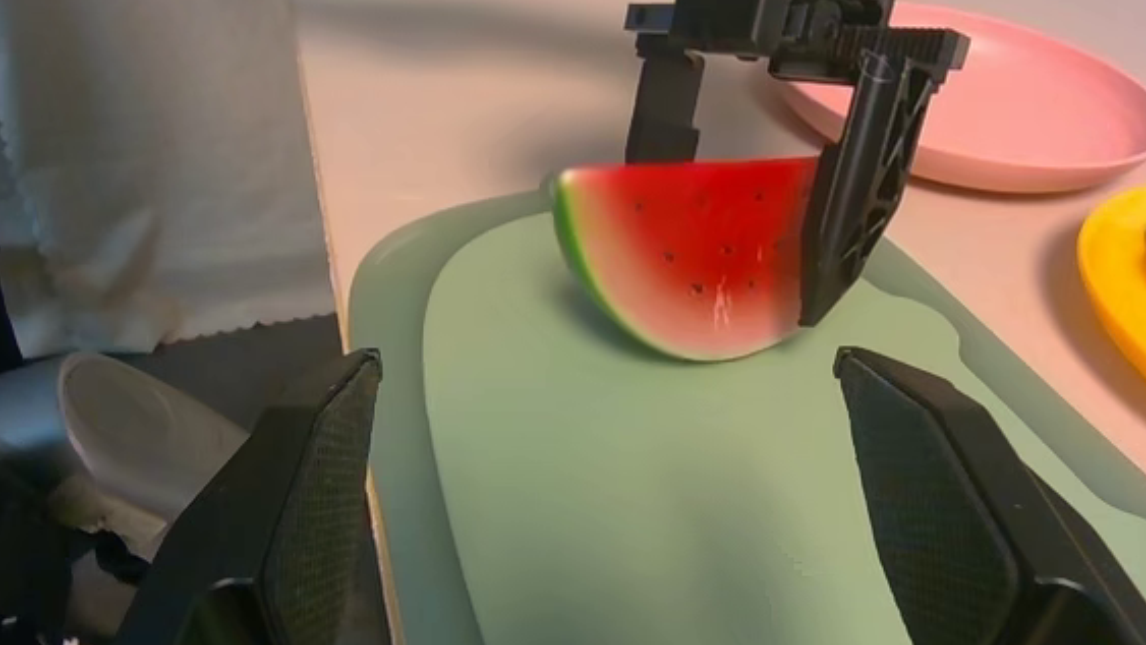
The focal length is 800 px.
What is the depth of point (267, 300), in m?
1.149
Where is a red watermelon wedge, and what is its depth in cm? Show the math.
Location: (682, 249)
Edges: (684, 165), (691, 358)
Size in the image = √((691 - 684)² + (358 - 165)²) = 193 px
True size ≈ 6.2 cm
Distance = focal length × true size / size in the image = 800 × 6.2 / 193 = 25.7 cm
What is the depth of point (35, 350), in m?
1.053
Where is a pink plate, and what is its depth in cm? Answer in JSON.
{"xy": [1039, 116], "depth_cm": 40.2}
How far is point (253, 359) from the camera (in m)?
1.111
